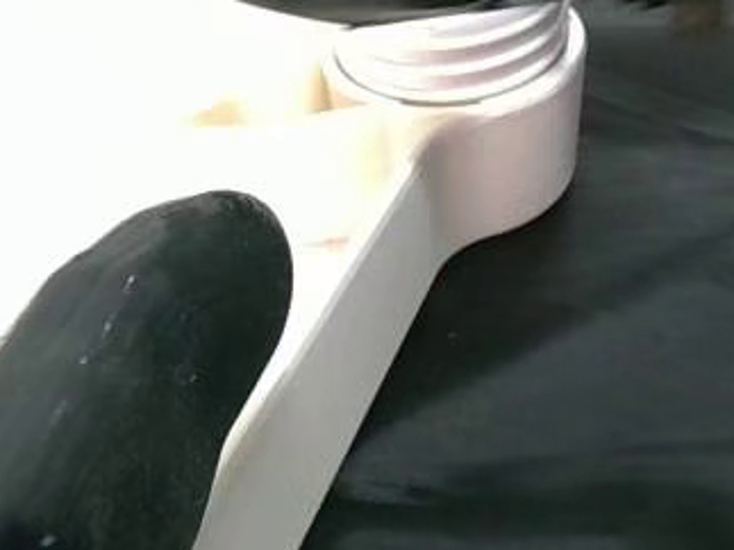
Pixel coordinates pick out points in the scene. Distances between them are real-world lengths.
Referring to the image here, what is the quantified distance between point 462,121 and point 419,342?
5.2 cm

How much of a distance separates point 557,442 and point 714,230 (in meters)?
0.075

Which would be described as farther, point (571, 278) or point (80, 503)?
point (571, 278)

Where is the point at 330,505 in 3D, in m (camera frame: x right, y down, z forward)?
(-0.007, 0.046, 0.193)

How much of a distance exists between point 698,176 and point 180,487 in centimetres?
20.3

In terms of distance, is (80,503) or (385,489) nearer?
(80,503)

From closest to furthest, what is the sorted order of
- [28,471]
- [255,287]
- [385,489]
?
1. [28,471]
2. [255,287]
3. [385,489]

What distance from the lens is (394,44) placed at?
199mm

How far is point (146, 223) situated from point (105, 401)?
2.4 centimetres

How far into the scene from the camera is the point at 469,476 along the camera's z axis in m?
0.192

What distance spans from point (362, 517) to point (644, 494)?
5.6 centimetres

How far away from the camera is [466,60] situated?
19.8 cm

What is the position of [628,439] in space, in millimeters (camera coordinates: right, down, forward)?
(54, 34, 190)

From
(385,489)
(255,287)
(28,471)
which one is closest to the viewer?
(28,471)

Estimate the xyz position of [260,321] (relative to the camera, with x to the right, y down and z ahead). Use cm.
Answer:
(-1.0, 0.4, 9.4)

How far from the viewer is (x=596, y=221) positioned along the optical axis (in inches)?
9.32

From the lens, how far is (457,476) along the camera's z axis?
0.192m

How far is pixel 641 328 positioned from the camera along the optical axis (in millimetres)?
209

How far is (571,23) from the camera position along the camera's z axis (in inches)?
8.52

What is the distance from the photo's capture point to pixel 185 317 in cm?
7.8

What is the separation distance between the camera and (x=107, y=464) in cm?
6.5

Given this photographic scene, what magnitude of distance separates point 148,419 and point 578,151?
0.207 meters

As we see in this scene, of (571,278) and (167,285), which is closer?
(167,285)
